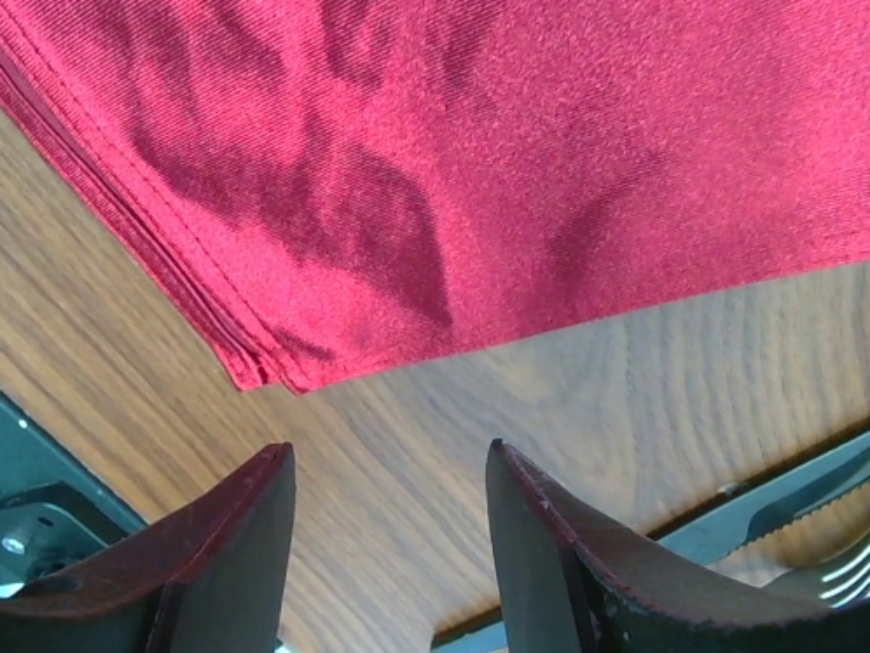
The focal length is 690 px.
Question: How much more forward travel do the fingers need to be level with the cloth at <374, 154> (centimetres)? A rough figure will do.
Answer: Around 4 centimetres forward.

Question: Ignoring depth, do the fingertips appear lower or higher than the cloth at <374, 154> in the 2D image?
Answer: The fingertips are lower in the 2D image.

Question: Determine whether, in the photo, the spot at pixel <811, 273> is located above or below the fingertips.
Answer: The spot at pixel <811, 273> appears above the fingertips in the photo.

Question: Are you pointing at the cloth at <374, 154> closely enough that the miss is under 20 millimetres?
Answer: No

